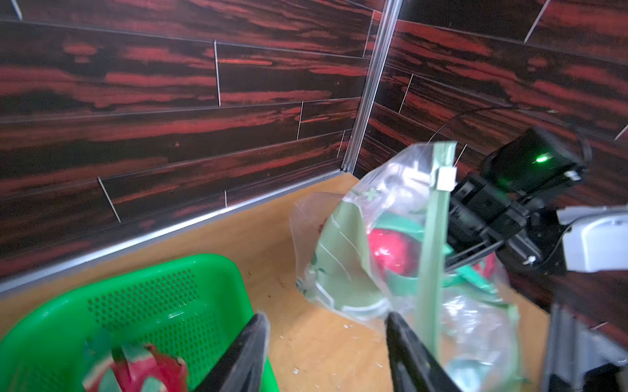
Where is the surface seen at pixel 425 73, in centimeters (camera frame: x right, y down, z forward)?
(30.4, -34.2, 64.3)

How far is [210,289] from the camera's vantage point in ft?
1.318

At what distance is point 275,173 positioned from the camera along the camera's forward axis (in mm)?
699

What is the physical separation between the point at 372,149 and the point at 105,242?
2.611 feet

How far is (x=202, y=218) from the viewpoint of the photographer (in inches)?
22.77

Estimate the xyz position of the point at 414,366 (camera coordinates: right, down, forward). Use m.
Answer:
(0.028, 0.047, 0.066)

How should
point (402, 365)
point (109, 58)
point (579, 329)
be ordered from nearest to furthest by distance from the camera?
point (402, 365) → point (109, 58) → point (579, 329)

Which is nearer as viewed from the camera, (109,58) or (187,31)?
(109,58)

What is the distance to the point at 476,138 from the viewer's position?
1.952 ft

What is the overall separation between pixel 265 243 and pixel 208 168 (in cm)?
21.9

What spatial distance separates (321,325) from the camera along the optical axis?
16.80 inches

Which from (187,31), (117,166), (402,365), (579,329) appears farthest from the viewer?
(579,329)

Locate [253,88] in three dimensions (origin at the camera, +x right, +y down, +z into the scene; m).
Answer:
(-0.151, -0.230, 0.494)

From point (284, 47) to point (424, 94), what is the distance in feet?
1.394

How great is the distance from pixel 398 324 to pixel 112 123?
1.608 feet

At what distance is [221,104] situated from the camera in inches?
18.21

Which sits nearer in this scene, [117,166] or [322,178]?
[117,166]

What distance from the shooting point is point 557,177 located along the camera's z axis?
21.4 cm

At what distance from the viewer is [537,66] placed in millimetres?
479

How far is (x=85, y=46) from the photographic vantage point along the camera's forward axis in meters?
0.297

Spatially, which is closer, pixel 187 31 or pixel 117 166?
pixel 187 31

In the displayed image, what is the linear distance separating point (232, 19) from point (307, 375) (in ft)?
1.945

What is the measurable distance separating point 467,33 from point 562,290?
654 millimetres
